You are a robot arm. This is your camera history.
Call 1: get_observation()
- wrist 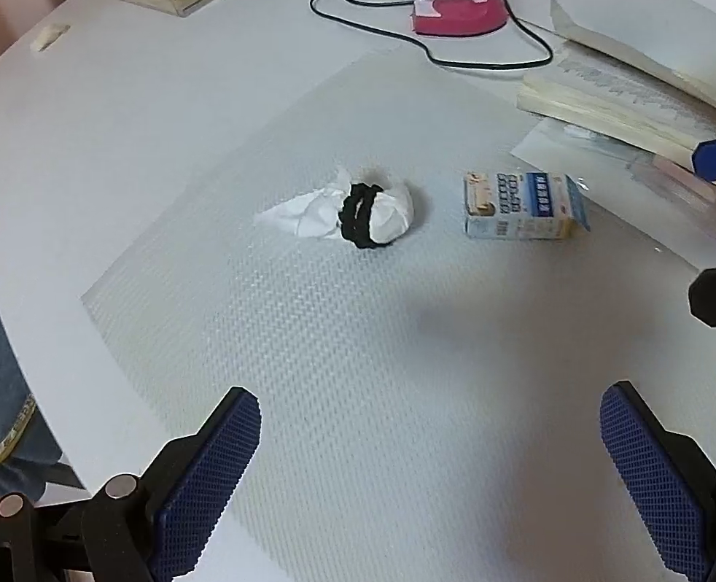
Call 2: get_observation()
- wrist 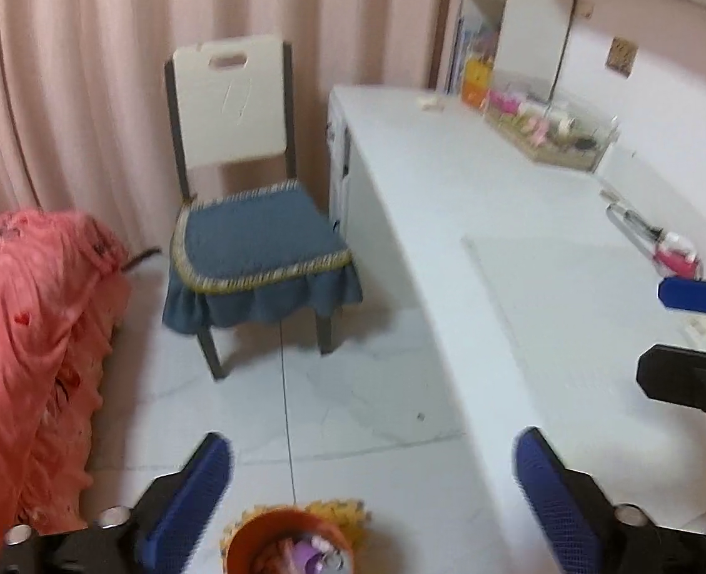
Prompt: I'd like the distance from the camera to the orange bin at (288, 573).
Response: About 61.4 cm

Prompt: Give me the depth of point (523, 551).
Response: About 21.0 cm

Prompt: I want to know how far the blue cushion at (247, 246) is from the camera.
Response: About 94.0 cm

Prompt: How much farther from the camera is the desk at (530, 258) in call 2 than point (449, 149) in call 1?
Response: 15.6 cm

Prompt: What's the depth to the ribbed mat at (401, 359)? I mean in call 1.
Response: About 25.1 cm

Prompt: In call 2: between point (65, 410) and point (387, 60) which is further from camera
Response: Point (387, 60)

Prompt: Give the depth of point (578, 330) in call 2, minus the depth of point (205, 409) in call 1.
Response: 12.1 cm

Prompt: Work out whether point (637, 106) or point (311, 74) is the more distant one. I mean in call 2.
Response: Point (311, 74)

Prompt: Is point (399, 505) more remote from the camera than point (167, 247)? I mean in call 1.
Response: No

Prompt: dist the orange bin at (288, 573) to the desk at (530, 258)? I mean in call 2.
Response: About 73.3 cm

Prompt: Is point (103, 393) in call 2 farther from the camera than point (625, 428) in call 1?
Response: Yes

